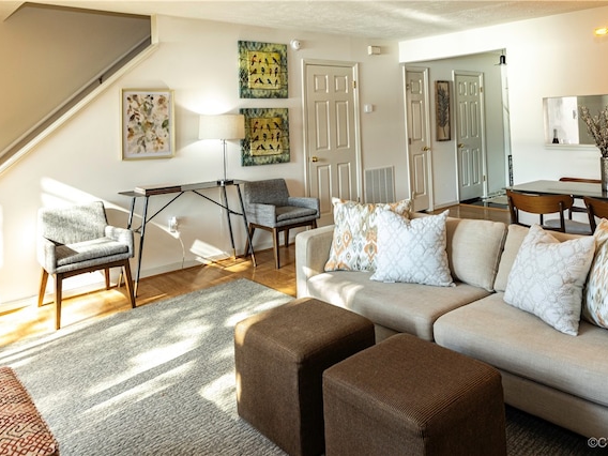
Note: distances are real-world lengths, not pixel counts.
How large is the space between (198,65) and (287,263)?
217cm

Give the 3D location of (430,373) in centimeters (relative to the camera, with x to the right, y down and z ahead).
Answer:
(43, 50, 167)

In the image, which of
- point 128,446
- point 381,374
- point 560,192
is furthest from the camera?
point 560,192

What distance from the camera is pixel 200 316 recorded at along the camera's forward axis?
3612mm

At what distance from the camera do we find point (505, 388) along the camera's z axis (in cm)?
206

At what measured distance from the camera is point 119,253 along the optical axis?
12.2ft

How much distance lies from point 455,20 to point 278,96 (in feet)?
6.95

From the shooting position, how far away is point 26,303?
409cm

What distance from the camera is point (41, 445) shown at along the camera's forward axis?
4.80 feet

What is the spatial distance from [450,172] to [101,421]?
6415 mm

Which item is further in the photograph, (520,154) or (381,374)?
(520,154)

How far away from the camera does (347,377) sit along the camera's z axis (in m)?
1.69

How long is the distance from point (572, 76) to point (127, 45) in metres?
4.96

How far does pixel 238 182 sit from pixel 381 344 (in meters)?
3.25

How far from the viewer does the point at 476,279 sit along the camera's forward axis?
2.67 m

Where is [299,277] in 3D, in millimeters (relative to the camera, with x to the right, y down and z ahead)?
(-31, 325, 3206)

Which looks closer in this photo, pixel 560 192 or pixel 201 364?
pixel 201 364

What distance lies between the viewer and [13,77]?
16.0 ft

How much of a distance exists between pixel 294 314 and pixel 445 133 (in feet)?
19.4

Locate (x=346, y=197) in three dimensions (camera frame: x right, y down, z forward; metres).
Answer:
(0.55, -0.39, 6.34)

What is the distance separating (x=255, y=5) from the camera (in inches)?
172

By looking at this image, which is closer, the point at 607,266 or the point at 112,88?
the point at 607,266

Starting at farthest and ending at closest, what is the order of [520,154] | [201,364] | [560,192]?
[520,154] → [560,192] → [201,364]
